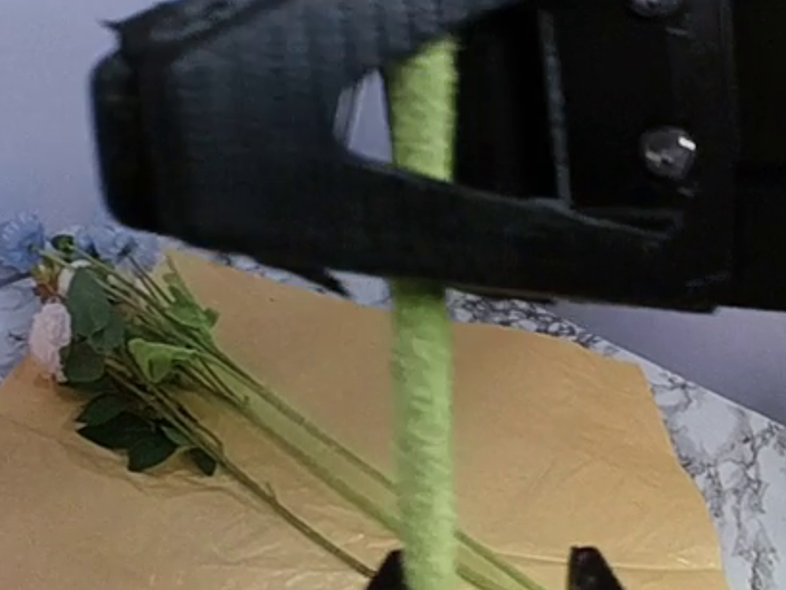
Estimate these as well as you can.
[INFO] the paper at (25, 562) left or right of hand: left
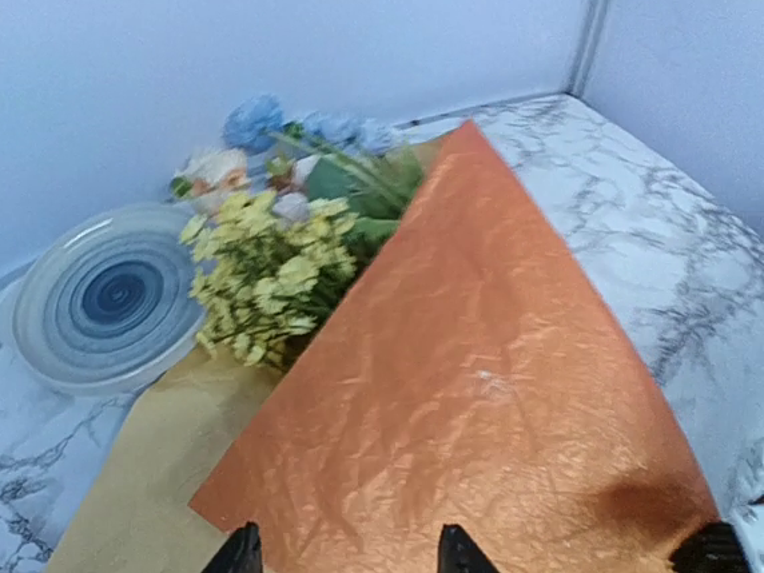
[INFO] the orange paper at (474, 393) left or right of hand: right
